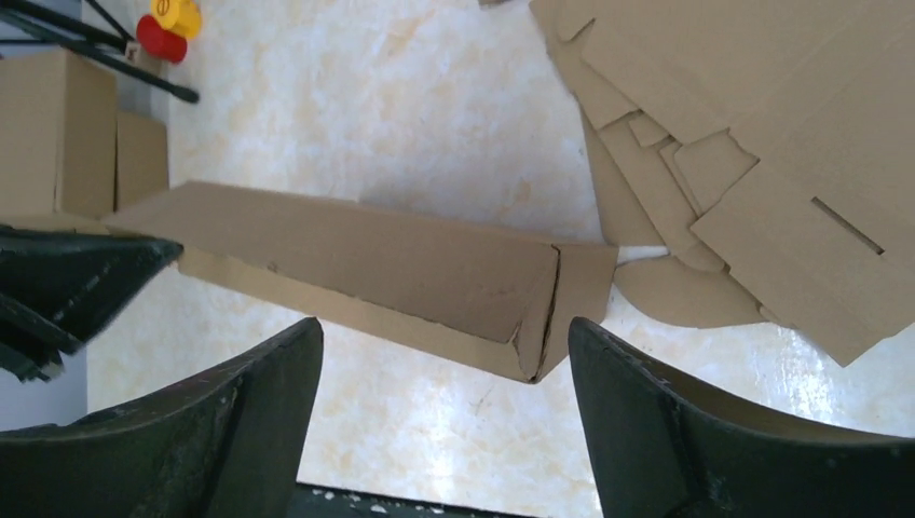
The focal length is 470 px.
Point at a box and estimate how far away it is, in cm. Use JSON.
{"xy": [472, 291], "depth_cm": 20.3}
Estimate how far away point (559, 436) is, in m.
0.39
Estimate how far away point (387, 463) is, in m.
0.45
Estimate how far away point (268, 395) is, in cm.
10.3
